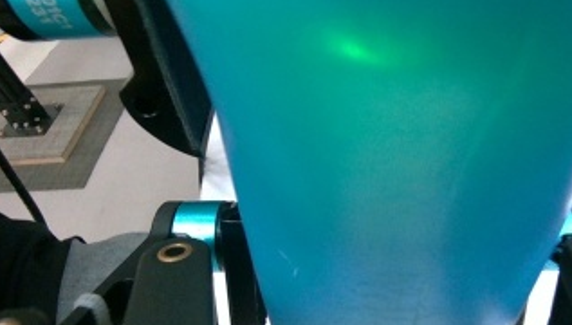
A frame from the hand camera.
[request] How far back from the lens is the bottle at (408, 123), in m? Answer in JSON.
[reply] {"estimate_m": 0.043}
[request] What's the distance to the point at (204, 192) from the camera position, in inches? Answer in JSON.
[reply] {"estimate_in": 14.6}
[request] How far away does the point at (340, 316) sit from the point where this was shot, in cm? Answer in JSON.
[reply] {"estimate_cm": 6.9}
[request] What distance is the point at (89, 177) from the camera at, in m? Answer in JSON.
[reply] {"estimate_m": 1.431}
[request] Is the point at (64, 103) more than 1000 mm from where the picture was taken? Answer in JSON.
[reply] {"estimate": true}
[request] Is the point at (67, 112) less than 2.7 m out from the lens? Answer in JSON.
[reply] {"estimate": true}
